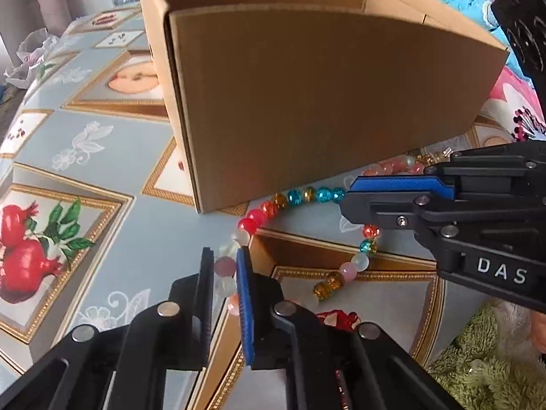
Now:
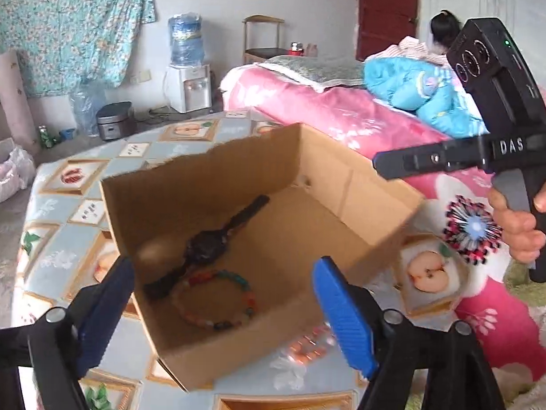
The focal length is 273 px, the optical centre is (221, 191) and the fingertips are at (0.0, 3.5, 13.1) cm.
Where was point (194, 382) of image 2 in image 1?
[218, 199]
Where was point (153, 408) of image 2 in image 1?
[140, 234]
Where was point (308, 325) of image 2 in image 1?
[387, 152]
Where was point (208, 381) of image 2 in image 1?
[238, 204]
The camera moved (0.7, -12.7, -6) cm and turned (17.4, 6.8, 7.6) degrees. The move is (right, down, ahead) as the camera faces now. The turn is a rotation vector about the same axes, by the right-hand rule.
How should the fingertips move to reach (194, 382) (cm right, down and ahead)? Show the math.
In image 1: (218, 199)
Lens distortion: too large to triangulate
Depth by eye ≈ 19.8 cm
Right of the camera ≈ -2.3 cm
Down from the camera ≈ 16.9 cm
From the fingertips = (right, down, depth) − fingertips = (-2.3, 16.9, 19.8) − (0.0, 3.5, 13.1) = (-2.3, 13.4, 6.7) cm
Between the fingers? no
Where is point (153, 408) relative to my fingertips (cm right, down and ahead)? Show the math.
In image 1: (140, 234)
Lens distortion: too large to triangulate
Depth by eye ≈ 19.3 cm
Right of the camera ≈ -6.5 cm
Down from the camera ≈ 20.7 cm
From the fingertips = (right, down, depth) − fingertips = (-6.5, 20.7, 19.3) − (0.0, 3.5, 13.1) = (-6.5, 17.2, 6.2) cm
Between the fingers? no
